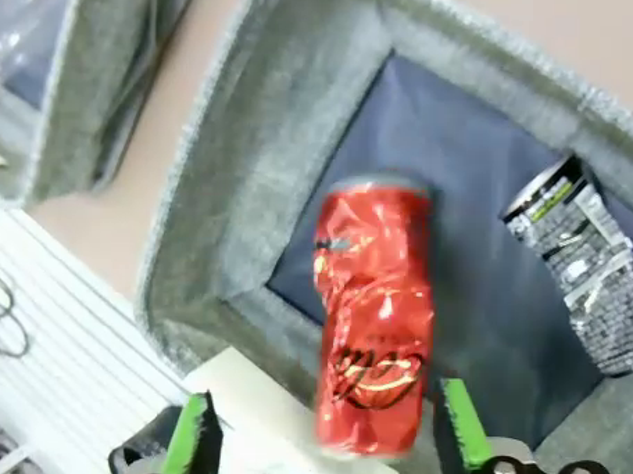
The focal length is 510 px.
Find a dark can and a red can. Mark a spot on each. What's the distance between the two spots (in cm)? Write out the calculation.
Dark can: pixel (592, 284), depth: about 21.2 cm
Red can: pixel (374, 319), depth: about 21.7 cm
Offset in the image plane: about 10.5 cm
Depth offset = 21.7 - 21.2 = 0.5 cm
Total distance = sqrt(offset in the image plane^2 + depth offset^2) = sqrt(10.5^2 + 0.5^2) = 10.5 cm
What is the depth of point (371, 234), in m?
0.22
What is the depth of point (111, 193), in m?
0.35
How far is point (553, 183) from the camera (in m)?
0.20
